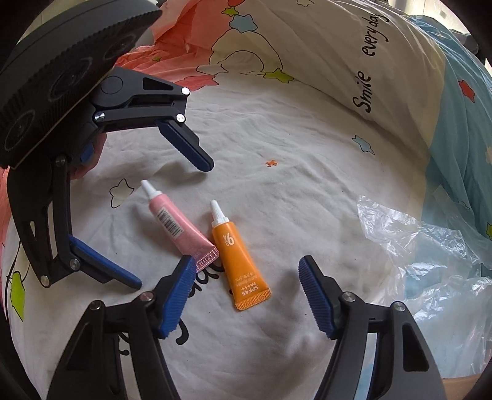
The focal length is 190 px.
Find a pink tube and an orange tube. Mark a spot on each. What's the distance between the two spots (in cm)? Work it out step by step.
Pink tube: at (188, 239), depth: about 11.5 cm
Orange tube: at (250, 288), depth: about 11.1 cm
Offset in the image plane: about 4.9 cm
Depth offset = 11.5 - 11.1 = 0.4 cm
Total distance = sqrt(offset in the image plane^2 + depth offset^2) = sqrt(4.9^2 + 0.4^2) = 4.9 cm
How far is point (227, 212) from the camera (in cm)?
13.9
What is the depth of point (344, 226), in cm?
13.7
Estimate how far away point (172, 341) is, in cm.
9.3
